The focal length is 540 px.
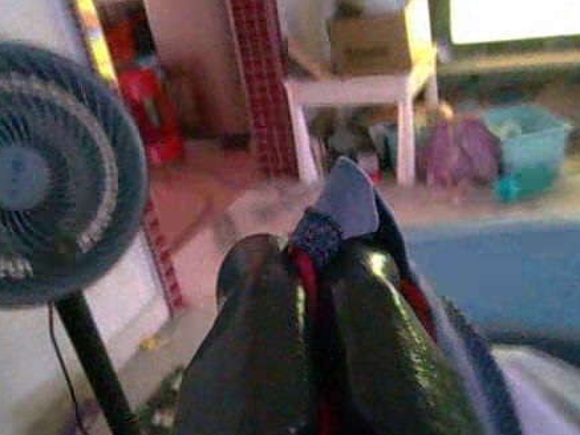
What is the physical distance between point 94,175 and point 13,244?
4.31 inches

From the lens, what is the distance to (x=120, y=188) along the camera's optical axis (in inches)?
22.58

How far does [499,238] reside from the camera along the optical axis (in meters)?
0.427

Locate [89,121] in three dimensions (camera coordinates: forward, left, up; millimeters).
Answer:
(561, 214, 102)

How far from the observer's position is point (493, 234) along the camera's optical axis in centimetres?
42.8

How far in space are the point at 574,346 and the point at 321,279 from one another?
1.214 feet

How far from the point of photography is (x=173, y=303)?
1453mm

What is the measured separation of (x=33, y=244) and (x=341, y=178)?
535mm

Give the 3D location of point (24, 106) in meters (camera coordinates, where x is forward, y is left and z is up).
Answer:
(0.541, 0.275, 0.115)

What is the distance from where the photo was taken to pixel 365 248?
8.4 centimetres

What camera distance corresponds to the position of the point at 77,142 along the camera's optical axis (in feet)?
1.843

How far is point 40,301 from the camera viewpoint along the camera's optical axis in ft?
1.765

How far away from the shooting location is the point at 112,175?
57.2cm

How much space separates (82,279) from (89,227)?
2.26 inches

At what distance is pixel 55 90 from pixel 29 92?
2.5 cm

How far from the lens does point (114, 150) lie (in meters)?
0.567

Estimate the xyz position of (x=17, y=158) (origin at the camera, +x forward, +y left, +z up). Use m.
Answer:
(0.519, 0.271, 0.059)
